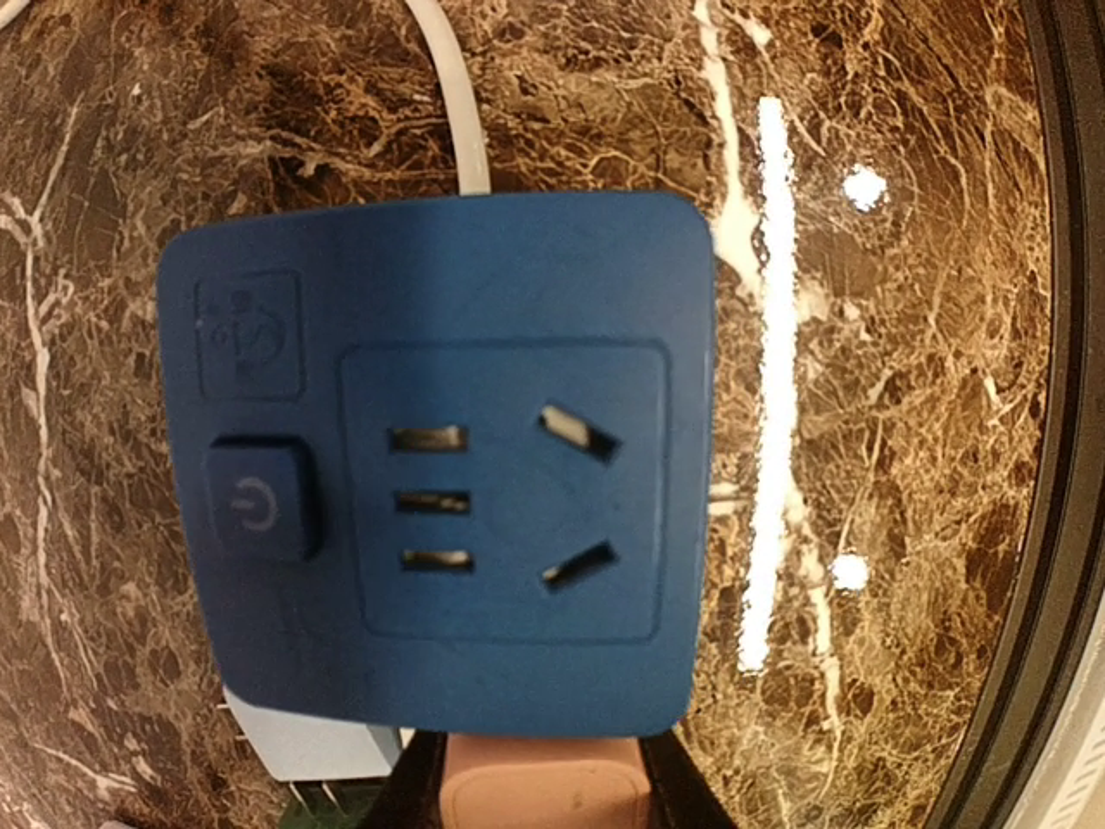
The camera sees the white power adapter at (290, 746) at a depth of 0.14 metres.
